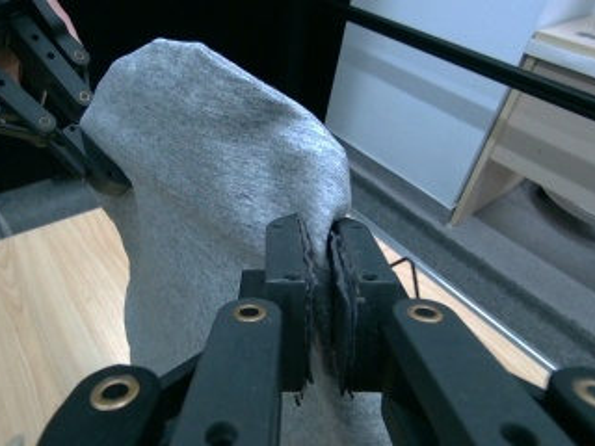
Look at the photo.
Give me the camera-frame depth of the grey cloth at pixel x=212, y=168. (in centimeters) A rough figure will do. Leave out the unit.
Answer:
14
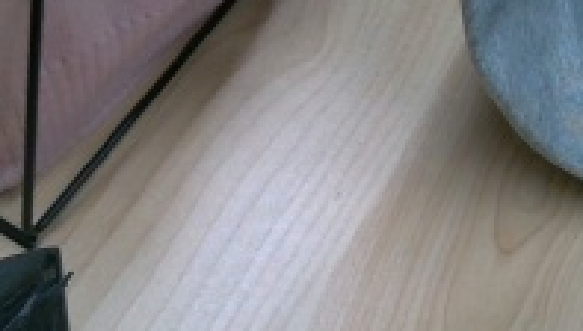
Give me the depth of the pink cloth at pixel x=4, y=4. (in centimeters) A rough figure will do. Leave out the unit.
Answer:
15
